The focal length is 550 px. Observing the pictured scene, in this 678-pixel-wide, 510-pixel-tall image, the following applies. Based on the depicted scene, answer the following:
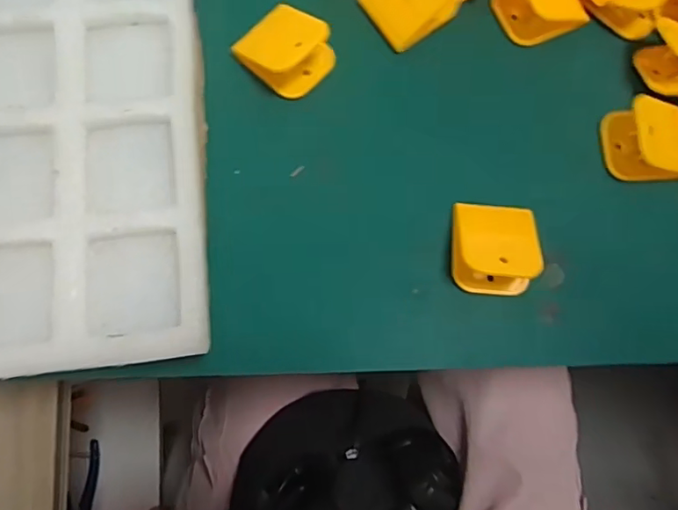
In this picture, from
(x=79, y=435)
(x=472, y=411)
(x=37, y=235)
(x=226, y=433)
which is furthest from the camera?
(x=79, y=435)

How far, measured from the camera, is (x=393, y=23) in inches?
14.39

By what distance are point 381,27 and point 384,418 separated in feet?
0.972

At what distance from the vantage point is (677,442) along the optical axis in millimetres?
1037

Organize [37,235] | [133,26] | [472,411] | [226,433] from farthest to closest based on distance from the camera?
[226,433] > [472,411] > [133,26] > [37,235]

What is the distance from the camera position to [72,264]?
0.312 meters

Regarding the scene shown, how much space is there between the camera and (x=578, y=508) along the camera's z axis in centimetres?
47.8

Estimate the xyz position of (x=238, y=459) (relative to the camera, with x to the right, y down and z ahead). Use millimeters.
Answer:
(-93, 188, 509)

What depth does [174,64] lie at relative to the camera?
0.337 meters

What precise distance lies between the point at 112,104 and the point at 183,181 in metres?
0.066

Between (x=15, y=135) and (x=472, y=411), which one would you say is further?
(x=472, y=411)

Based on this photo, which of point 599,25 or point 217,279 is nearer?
point 217,279

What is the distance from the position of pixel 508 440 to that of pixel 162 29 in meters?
0.406

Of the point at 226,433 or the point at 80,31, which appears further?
the point at 226,433

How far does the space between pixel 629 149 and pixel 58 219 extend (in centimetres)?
35.5

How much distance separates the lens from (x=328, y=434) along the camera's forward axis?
0.463 m

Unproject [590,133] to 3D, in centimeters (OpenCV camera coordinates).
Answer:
(16.7, -8.1, 36.6)

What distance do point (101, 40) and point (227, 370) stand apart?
8.55 inches

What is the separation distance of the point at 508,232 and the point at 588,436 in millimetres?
983

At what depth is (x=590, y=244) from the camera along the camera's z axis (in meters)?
0.354

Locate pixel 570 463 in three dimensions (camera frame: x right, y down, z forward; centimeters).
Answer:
(20.3, 18.3, 48.4)

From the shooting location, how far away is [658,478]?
1061mm

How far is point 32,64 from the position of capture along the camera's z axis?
0.335 meters
